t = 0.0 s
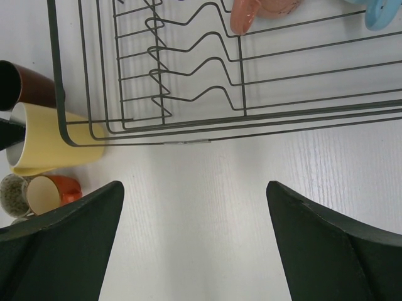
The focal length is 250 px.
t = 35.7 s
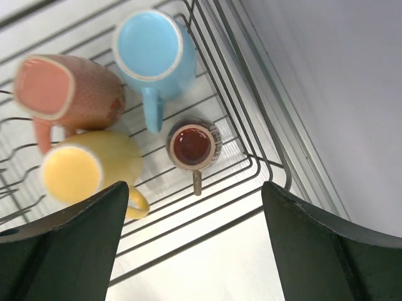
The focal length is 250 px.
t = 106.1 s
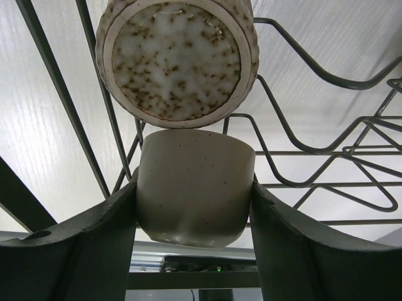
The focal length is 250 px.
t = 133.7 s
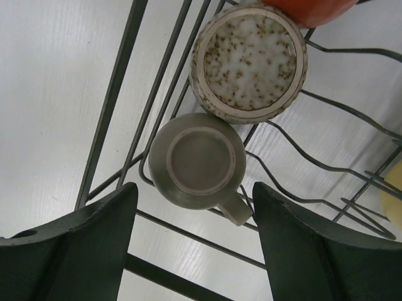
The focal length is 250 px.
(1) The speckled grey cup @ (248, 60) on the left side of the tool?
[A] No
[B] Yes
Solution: A
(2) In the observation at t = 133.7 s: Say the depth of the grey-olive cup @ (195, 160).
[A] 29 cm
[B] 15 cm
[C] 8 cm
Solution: B
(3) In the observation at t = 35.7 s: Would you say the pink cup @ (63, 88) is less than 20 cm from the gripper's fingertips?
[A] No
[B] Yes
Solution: B
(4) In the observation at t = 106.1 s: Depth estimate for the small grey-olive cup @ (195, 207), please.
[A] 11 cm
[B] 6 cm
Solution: A
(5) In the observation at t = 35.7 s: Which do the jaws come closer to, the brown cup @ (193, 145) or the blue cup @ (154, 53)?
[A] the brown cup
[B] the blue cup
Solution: A
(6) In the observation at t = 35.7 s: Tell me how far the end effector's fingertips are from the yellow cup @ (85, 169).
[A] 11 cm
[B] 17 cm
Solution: A
